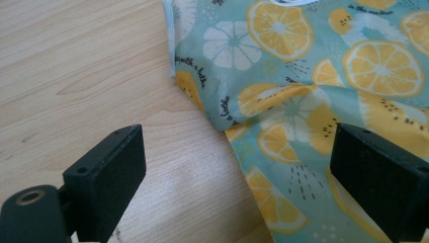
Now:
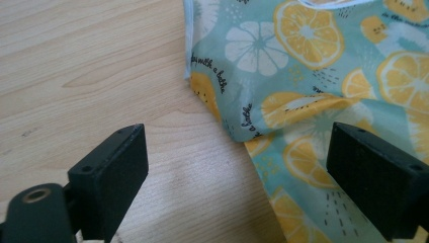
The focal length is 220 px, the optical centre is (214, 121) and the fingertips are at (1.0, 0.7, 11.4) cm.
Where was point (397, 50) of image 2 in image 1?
[360, 39]
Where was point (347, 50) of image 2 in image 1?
[316, 42]
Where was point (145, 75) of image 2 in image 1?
[132, 79]
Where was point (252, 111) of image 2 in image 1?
[229, 102]
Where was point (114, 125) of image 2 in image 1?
[107, 126]
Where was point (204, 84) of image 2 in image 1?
[188, 81]
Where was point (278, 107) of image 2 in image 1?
[252, 98]
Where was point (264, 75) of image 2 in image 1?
[239, 69]
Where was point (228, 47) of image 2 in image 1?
[205, 46]
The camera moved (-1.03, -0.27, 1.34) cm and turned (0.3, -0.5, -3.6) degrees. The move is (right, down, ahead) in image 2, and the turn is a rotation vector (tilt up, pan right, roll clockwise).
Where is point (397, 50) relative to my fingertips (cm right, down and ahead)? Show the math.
In image 1: (360, 39)
Lens distortion: small
Without the rotation = (360, 39) rotated by (-0.3, 0.5, 3.6) degrees = (367, 49)
Disparity in x = 367 − 397 = -30 px
Pixels from centre = 367 − 214 = 153 px
Depth = (focal length × move right − pixels from centre × move ahead) / disparity = (220 × (-1.03) − 153 × 1.34) / (-30) = (-226.6 − 205.02) / (-30) = -431.62 / (-30) = 14.4 cm
Right of the camera = (x − centre x) × depth / focal length = (397 − 214) × 14.4 / 220 = 12.0 cm
Down from the camera = (y − centre y) × depth / focal length = (50 − 121) × 14.4 / 220 = -4.6 cm
Offset = (right, down, depth) − fingertips = (12.0, -4.6, 14.4) − (1.0, 0.7, 11.4) = (11.0, -5.3, 3.0) cm
Is that point where the fingertips would close? no
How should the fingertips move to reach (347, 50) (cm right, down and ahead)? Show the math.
In image 1: (316, 42)
Lens distortion: small
Without the rotation = (316, 42) rotated by (-0.3, 0.5, 3.6) degrees = (323, 50)
Disparity in x = 323 − 347 = -24 px
Pixels from centre = 323 − 214 = 109 px
Depth = (focal length × move right − pixels from centre × move ahead) / disparity = (220 × (-1.03) − 109 × 1.34) / (-24) = (-226.6 − 146.06) / (-24) = -372.66 / (-24) = 15.5 cm
Right of the camera = (x − centre x) × depth / focal length = (347 − 214) × 15.5 / 220 = 9.4 cm
Down from the camera = (y − centre y) × depth / focal length = (50 − 121) × 15.5 / 220 = -5.0 cm
Offset = (right, down, depth) − fingertips = (9.4, -5.0, 15.5) − (1.0, 0.7, 11.4) = (8.4, -5.7, 4.1) cm
Is that point where the fingertips would close? no
